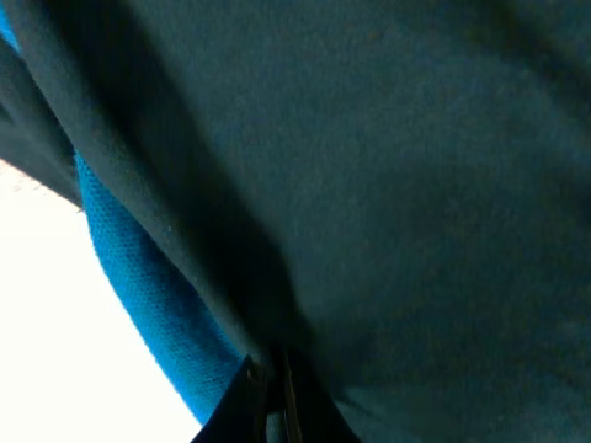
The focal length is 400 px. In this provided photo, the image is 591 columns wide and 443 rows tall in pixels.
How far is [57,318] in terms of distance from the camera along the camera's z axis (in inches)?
5.50

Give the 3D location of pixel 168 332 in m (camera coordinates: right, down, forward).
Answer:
(-0.032, 0.028, 0.099)

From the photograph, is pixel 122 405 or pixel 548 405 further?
pixel 122 405

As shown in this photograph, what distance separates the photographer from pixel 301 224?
0.100 m

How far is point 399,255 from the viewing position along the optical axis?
99 mm

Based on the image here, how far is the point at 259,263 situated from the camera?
10.2 centimetres

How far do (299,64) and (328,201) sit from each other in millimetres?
33

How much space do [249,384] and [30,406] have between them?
0.128 meters

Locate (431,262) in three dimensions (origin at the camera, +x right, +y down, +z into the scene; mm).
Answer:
(33, 10, 99)

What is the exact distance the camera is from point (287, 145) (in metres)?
0.098

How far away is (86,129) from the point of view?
9.2 centimetres

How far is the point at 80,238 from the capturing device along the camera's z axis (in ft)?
0.435

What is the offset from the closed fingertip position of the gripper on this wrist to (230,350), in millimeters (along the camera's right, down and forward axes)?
(-13, -2, 7)

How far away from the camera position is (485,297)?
10.1 centimetres

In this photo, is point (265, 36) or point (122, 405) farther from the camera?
point (122, 405)

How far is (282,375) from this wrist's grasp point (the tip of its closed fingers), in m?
0.005

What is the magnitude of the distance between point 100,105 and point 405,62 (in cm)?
7.3

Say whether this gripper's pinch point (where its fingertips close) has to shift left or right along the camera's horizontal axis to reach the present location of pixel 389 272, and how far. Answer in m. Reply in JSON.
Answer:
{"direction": "right", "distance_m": 0.026}

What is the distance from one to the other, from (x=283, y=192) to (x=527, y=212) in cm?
5.9

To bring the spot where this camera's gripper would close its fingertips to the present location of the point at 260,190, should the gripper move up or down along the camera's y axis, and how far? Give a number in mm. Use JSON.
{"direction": "up", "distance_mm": 42}

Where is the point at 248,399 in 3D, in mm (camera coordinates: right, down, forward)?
(-8, 30, 67)

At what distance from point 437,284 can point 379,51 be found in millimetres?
57

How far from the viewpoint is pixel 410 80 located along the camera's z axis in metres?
0.092
